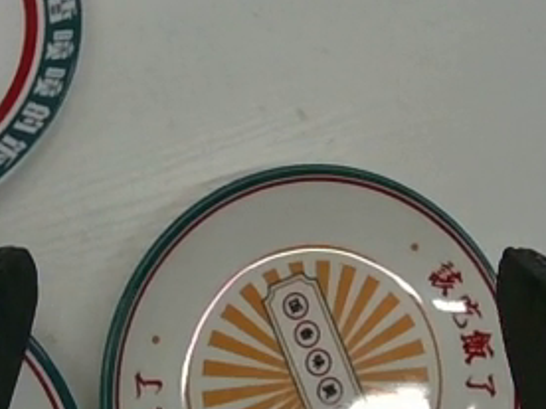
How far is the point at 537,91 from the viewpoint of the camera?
0.419 m

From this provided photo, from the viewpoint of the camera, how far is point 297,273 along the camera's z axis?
35.9 cm

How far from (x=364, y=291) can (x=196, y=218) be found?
0.089 meters

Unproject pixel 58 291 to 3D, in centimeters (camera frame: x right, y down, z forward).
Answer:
(-9.1, 3.7, 33.2)

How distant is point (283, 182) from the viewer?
1.154 feet

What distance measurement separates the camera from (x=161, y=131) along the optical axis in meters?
0.359

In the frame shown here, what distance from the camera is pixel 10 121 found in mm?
330

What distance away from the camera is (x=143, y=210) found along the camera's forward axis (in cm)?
34.9

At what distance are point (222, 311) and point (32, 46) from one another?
14.3 centimetres

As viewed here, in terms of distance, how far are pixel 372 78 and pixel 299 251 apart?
3.96 inches

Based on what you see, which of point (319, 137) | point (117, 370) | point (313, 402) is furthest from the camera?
point (319, 137)

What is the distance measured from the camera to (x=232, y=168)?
0.364 meters

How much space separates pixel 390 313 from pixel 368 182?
63mm

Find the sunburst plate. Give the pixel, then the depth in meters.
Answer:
(319, 388), 0.351 meters

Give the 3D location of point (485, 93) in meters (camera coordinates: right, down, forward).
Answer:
(0.114, -0.059, 0.410)

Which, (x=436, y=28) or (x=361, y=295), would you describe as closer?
(x=361, y=295)

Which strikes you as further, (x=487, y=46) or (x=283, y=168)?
(x=487, y=46)

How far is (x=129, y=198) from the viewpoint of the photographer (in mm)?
349
